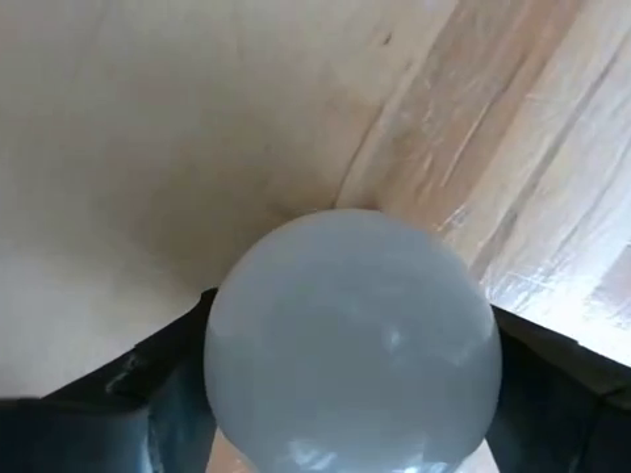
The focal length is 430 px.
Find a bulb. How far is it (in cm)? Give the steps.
Position in the image: (352, 342)
Edges: (207, 341), (498, 341)
Apparent size = 498 - 207 = 291 px
True size ≈ 5.3 cm
Distance from the camera = focal length × true size / apparent size = 430 × 5.3 / 291 = 7.8 cm
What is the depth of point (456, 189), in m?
0.120
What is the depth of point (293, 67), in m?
0.102
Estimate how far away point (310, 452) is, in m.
0.073
